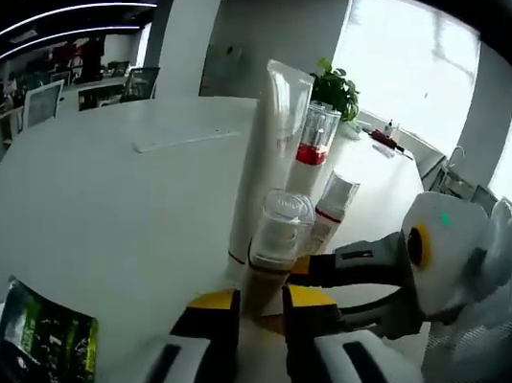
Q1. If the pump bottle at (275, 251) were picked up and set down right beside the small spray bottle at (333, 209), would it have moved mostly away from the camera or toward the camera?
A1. away from the camera

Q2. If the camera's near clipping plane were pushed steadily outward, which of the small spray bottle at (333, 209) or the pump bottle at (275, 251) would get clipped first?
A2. the pump bottle

